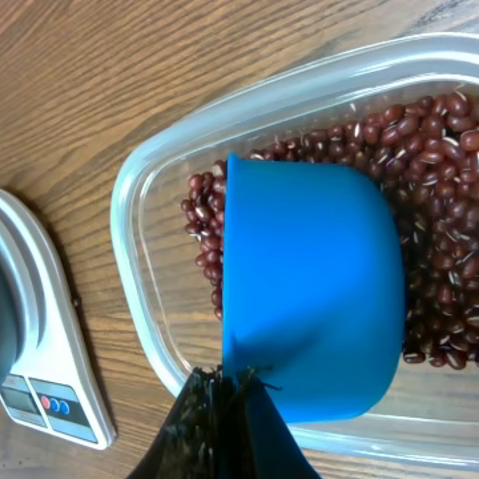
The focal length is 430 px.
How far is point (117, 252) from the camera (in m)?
0.174
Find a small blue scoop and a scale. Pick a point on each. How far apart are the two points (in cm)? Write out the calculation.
Small blue scoop: at (314, 277), depth ≈ 10.9 cm
Scale: at (48, 393), depth ≈ 35.2 cm
Gap in the image plane ≈ 20.9 cm
Depth gap = 35.2 − 10.9 = 24.3 cm
Straight-line distance = √(gap in the image plane² + depth gap²) = √(20.9² + 24.3²) = 32.1 cm
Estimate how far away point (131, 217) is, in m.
0.171
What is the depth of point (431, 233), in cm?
14.5
